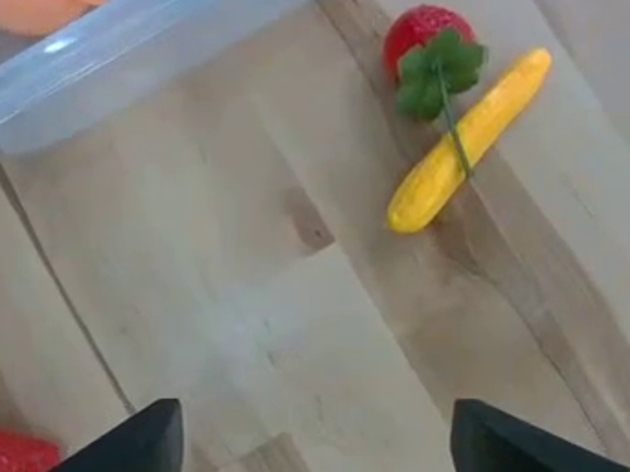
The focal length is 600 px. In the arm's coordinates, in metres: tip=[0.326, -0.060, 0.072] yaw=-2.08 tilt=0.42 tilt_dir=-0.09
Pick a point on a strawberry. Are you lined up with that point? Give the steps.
Strawberry: pixel (430, 61)
Going straight down, the gripper lands at: (358, 387)
Error right in the picture ≈ 0.021 m
Error up in the picture ≈ 0.093 m
Picture right, in the arm's axes = (cos(yaw), sin(yaw)) = (cos(-2.08), sin(-2.08)) = (-0.487, -0.873)
Picture up, in the arm's axes = (-sin(yaw), cos(yaw)) = (0.873, -0.487)
Move = error right · picture right + error up · picture up = 0.021 · (-0.487, -0.873) + 0.093 · (0.873, -0.487) = (0.071, -0.064) m
Goal = tip + move = (0.326, -0.060) + (0.071, -0.064) = (0.397, -0.124) m
Length of the move = √(0.071² + (-0.064)²) = 0.096 m
Lined up (within 0.02 m)? 0.096 ≥ 0.02, so no
